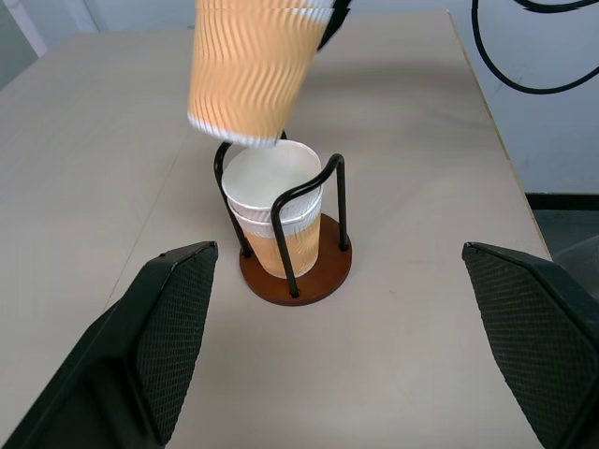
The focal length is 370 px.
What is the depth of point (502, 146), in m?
0.403
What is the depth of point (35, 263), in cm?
37.6
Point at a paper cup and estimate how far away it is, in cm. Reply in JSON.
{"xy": [255, 46], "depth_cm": 18.0}
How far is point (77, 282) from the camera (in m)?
0.354
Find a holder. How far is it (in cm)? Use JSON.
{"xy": [328, 275], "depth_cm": 31.7}
